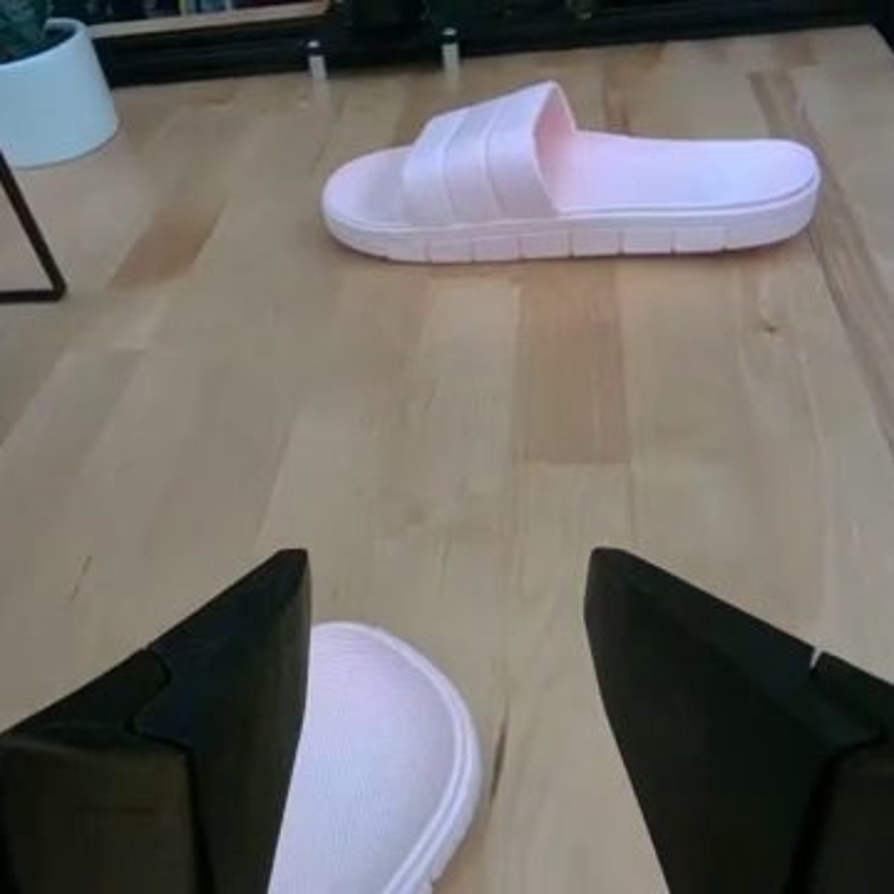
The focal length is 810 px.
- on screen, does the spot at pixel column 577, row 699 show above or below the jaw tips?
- Below
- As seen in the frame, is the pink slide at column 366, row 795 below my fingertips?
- Yep
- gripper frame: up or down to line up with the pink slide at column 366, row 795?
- Down
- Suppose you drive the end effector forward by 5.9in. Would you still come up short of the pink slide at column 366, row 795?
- Nope
